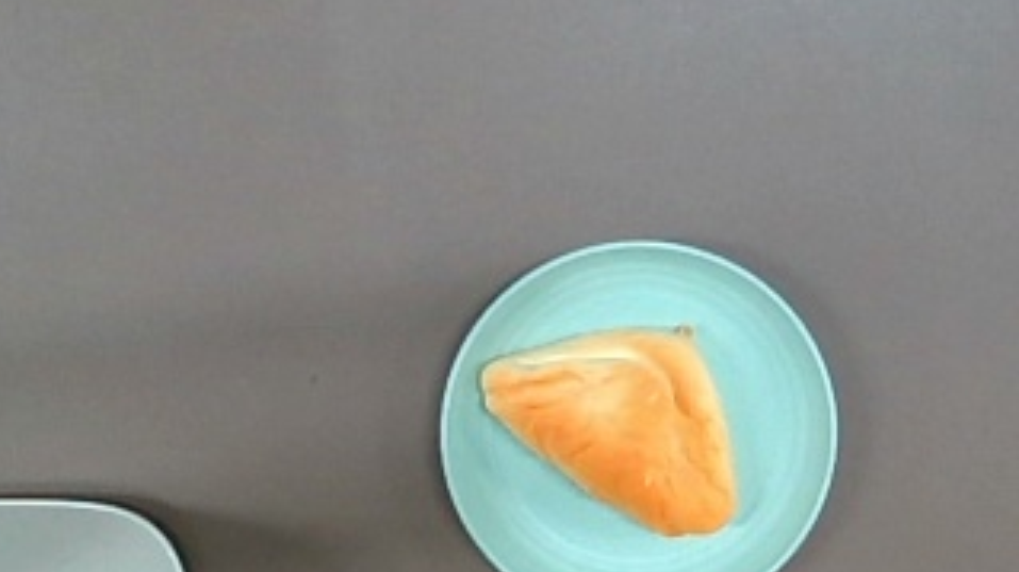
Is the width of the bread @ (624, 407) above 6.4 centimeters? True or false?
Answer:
true
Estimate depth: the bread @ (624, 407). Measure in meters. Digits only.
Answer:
0.595
